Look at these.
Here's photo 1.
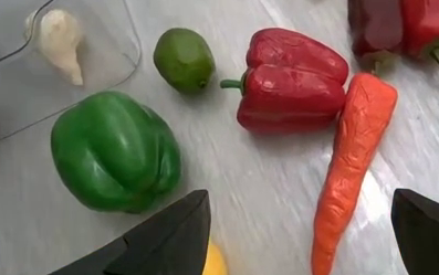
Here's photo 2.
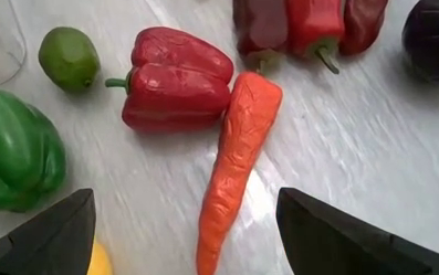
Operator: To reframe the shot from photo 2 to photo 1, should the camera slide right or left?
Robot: left
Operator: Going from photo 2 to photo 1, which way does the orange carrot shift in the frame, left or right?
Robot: right
